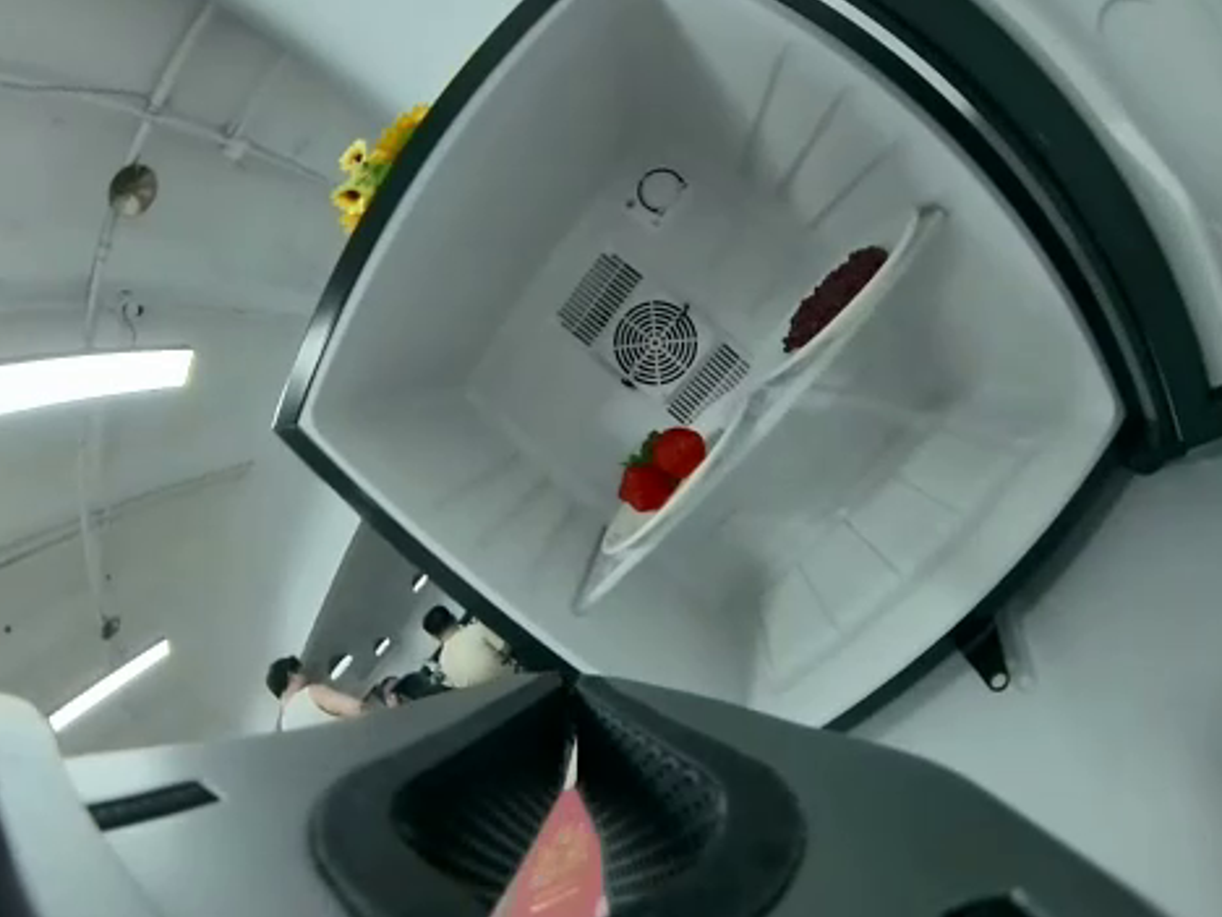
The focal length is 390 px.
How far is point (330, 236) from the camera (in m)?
2.13
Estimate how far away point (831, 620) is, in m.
0.28
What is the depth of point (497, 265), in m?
0.30
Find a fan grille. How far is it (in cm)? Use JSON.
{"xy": [661, 338], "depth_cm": 36.4}
